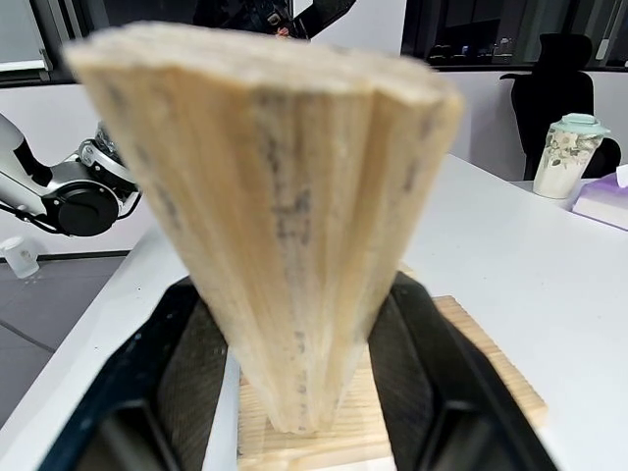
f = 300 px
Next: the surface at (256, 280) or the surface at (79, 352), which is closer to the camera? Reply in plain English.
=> The surface at (256, 280), by the look of it.
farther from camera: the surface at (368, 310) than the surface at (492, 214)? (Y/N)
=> N
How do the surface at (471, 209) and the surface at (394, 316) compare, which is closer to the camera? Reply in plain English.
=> The nearer one is the surface at (394, 316).
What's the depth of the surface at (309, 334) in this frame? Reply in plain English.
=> The camera is 0.073 metres from the surface at (309, 334).
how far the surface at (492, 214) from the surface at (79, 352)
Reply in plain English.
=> Roughly 0.663 metres in a straight line.
